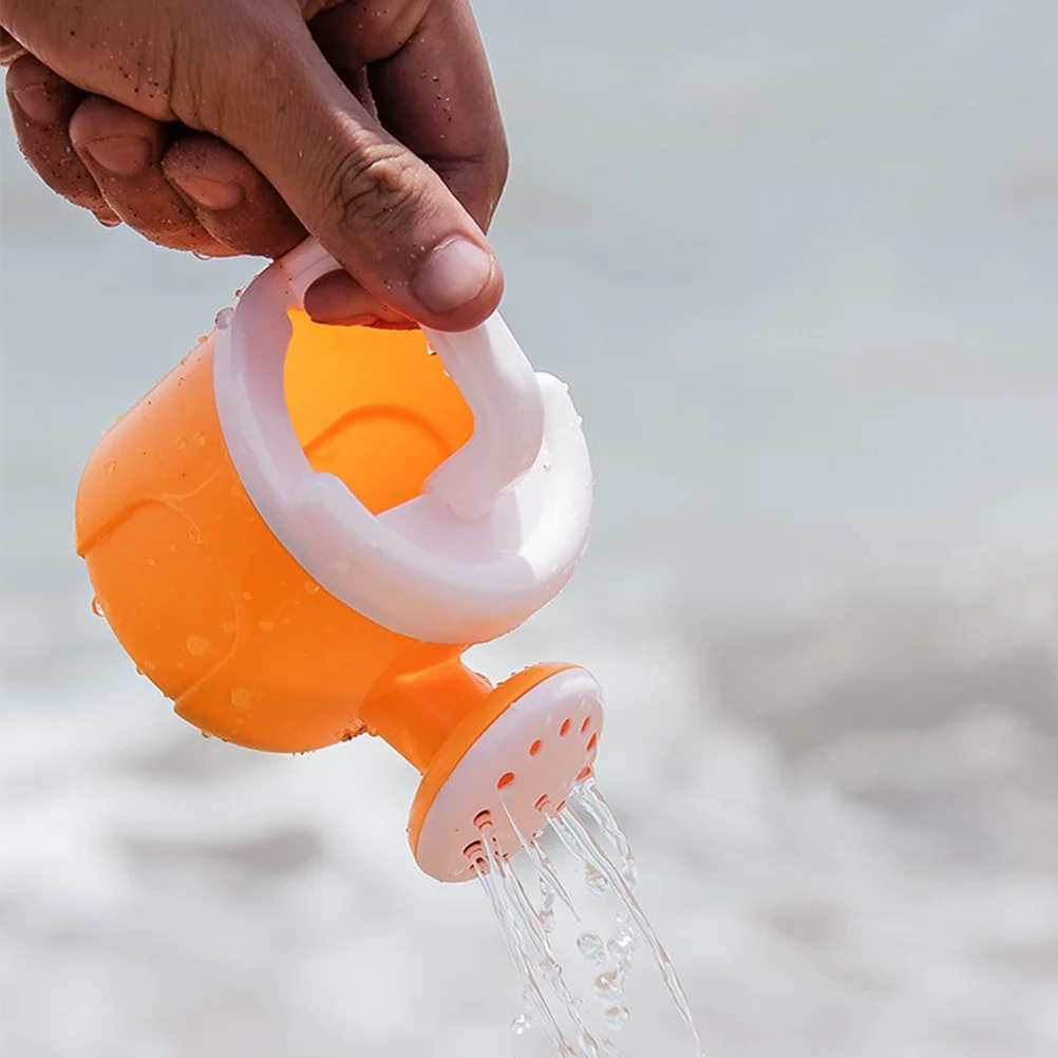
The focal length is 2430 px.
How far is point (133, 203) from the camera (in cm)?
44.8
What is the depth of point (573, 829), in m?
0.481
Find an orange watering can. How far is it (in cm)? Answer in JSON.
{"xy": [357, 554], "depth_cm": 41.5}
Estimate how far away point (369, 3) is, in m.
0.465
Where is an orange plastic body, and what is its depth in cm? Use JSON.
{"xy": [245, 574], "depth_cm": 42.6}
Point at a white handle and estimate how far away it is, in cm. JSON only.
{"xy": [464, 506], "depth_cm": 43.1}
